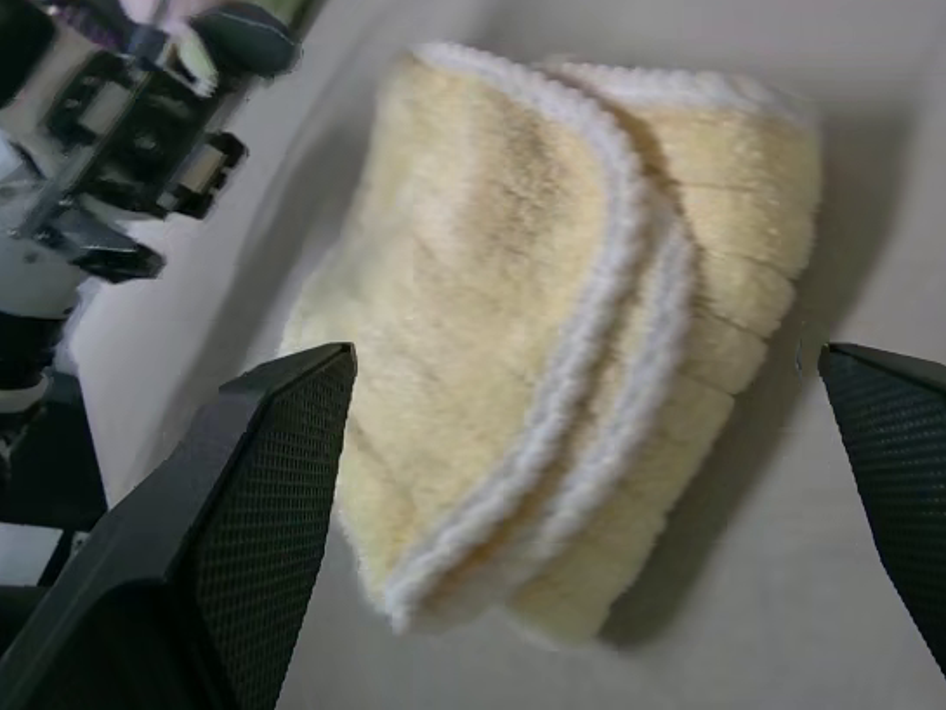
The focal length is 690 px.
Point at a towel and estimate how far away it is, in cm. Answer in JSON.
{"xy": [507, 198], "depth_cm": 17.8}
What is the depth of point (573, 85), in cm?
17.5
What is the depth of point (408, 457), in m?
0.167
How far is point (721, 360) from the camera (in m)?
0.129
